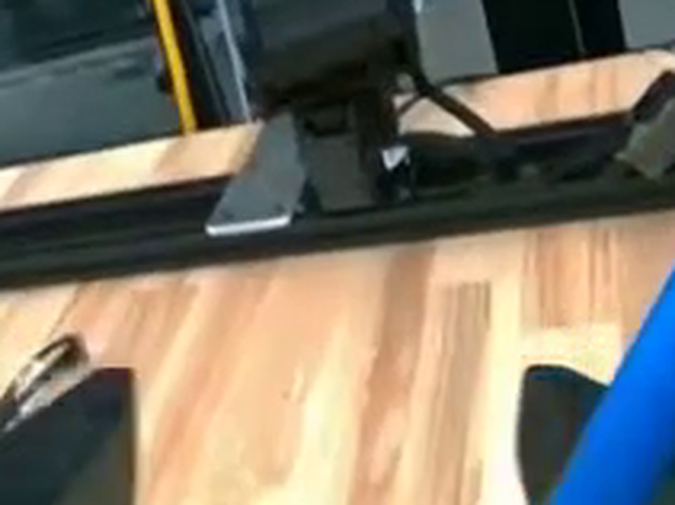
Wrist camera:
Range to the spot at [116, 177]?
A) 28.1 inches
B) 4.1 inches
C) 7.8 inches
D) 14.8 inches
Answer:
A
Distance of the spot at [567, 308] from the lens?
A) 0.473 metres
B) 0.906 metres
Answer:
A
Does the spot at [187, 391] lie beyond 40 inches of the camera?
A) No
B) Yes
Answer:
A
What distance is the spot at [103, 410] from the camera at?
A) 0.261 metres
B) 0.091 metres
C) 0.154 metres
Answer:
B
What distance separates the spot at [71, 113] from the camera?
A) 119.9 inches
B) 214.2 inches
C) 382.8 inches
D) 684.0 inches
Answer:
A
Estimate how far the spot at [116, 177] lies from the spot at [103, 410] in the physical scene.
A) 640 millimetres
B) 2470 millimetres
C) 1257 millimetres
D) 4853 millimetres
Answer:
A
